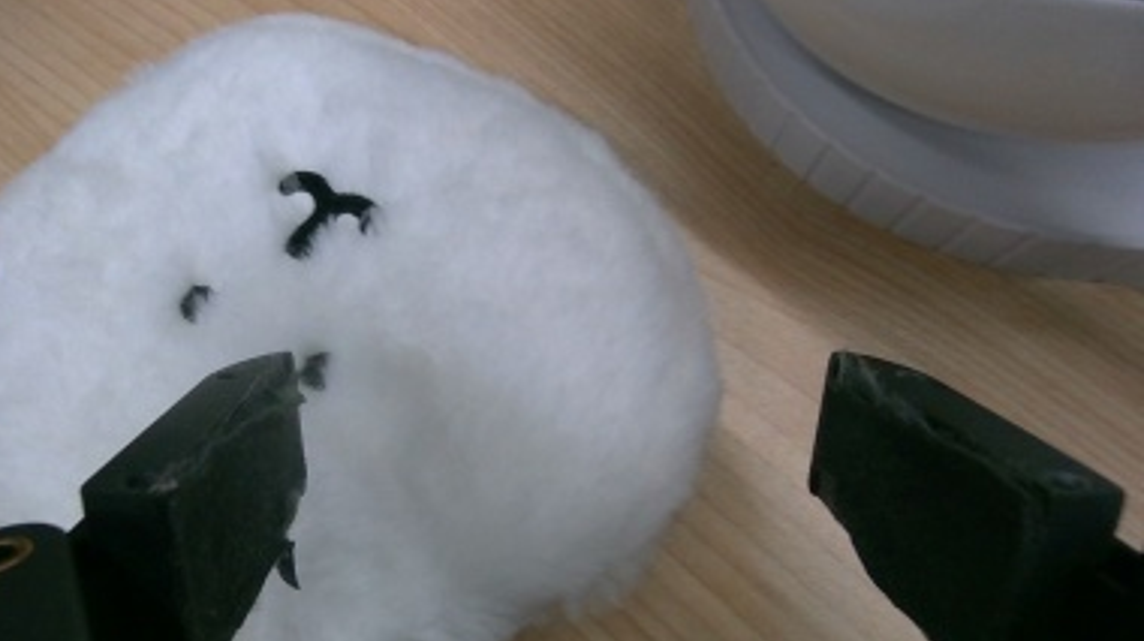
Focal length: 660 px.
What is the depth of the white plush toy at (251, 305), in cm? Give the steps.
Physical size: about 14.1 cm
Endpoints: (43, 158), (633, 576)
Size in the image = sqrt((633 - 43)^2 + (576 - 158)^2) = 723 px
Depth = focal length * physical size / size in the image = 660 * 14.1 / 723 = 12.9 cm
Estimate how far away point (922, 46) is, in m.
0.092
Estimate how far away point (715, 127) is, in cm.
15.1
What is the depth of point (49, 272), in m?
0.122
